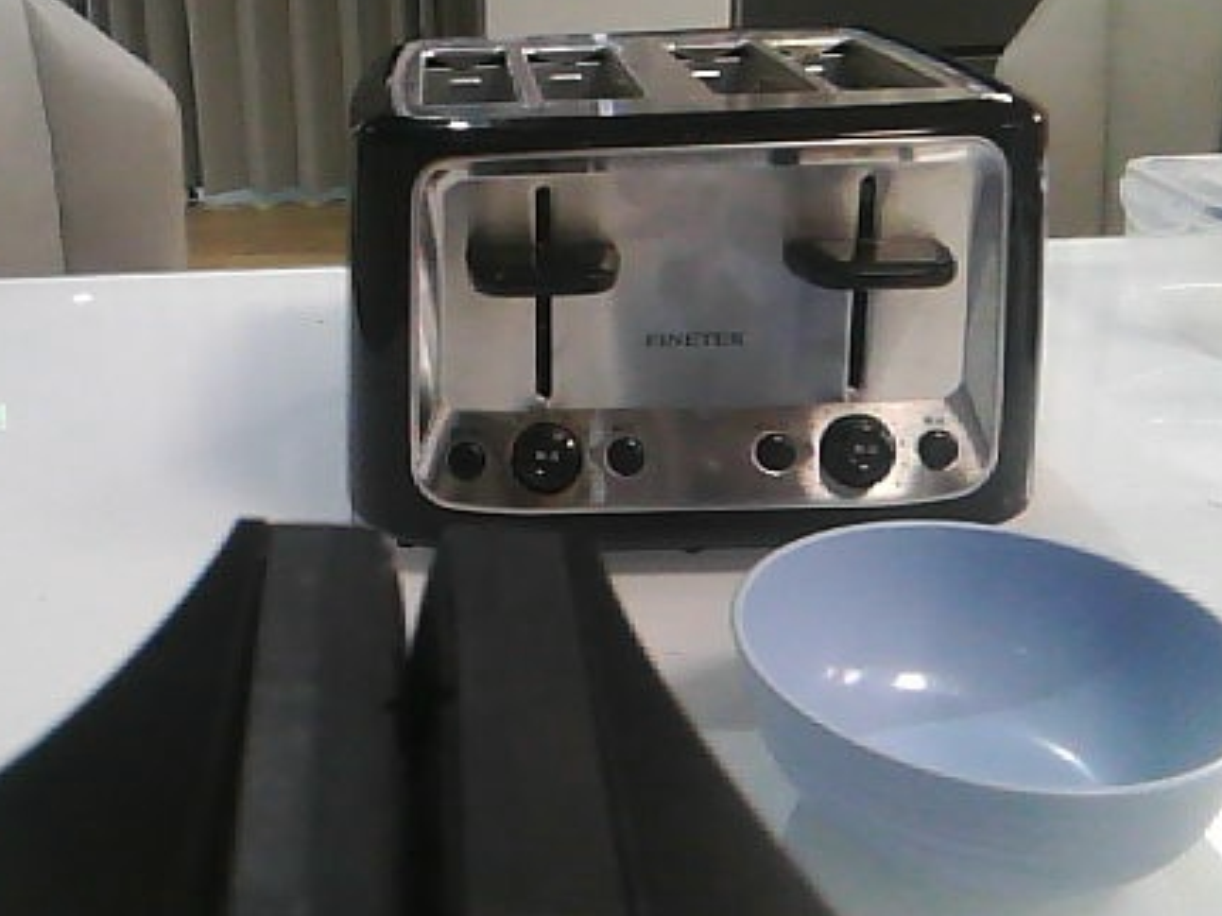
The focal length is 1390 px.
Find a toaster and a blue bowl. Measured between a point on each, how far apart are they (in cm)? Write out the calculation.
Toaster: pixel (693, 290), depth ≈ 51.0 cm
Blue bowl: pixel (996, 701), depth ≈ 43.0 cm
Difference in the image plane ≈ 14.9 cm
Depth difference = 51.0 − 43.0 = 8.0 cm
Total distance = √(difference in the image plane² + depth difference²) = √(14.9² + 8.0²) = 16.9 cm
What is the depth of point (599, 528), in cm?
53.0
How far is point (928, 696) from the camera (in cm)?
43.6
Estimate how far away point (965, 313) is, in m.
0.508
